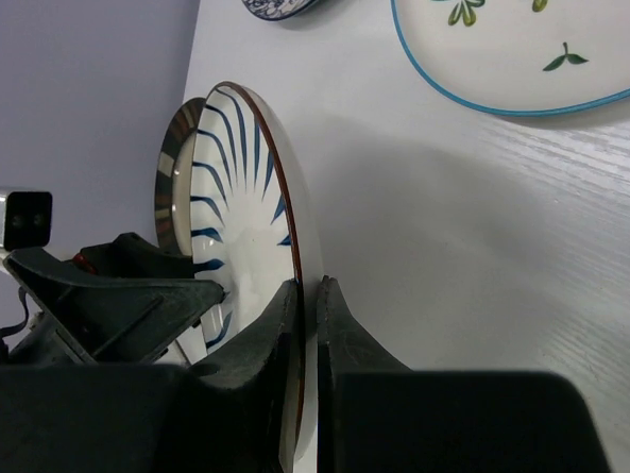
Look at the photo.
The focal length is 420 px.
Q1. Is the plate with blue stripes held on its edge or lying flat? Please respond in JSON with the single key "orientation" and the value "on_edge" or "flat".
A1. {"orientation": "on_edge"}

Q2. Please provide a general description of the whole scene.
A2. Black grippers are positioned around a white plate decorated with blue stripes and a brown rim. Other patterned dishes are visible nearby, including one with green leaves and a blue rim. The dishes are above or on a pale surface with a faint wood grain.

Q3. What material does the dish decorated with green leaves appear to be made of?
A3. Glazed ceramic

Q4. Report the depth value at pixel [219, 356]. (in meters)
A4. About 0.08m.

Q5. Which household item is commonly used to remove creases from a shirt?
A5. A clothes iron

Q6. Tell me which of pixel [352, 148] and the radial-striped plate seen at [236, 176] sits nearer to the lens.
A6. The radial-striped plate seen at [236, 176].

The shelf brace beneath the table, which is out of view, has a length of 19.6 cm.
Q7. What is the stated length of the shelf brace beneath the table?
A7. The shelf brace is stated to be 19.6 cm long.

